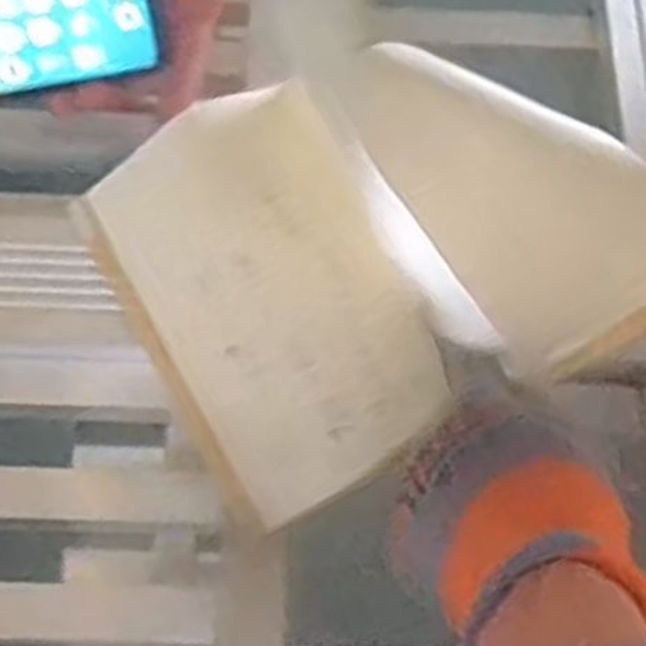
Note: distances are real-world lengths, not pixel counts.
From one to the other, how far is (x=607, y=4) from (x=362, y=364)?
0.932 feet

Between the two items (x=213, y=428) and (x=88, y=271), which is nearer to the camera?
(x=213, y=428)

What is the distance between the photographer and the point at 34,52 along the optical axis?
52.7 cm

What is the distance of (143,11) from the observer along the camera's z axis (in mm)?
524

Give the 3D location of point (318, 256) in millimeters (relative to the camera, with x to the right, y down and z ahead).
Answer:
(-2, -31, 500)

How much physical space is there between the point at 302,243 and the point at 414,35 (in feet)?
0.65

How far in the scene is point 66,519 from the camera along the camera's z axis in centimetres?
54.1

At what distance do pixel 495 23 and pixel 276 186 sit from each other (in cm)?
22.4

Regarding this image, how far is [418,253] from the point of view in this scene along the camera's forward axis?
18.61 inches

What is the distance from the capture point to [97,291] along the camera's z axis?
536mm

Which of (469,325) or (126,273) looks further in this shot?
(126,273)

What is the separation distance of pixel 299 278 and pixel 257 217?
1.37 inches

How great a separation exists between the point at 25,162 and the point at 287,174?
0.569ft

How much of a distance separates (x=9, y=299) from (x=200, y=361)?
0.12 meters

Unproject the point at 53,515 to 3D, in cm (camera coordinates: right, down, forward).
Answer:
(-13.4, 9.5, 54.1)

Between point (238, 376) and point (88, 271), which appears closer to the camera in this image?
point (238, 376)

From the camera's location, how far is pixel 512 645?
1.212 feet

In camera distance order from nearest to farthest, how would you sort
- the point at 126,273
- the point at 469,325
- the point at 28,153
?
the point at 469,325
the point at 126,273
the point at 28,153

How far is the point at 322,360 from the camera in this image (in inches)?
19.38

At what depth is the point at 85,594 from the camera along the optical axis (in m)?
0.53

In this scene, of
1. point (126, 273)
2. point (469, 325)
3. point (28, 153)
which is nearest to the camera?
point (469, 325)

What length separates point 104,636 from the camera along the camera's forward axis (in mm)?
518

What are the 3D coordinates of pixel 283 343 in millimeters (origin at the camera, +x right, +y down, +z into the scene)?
(-18, 9, 494)
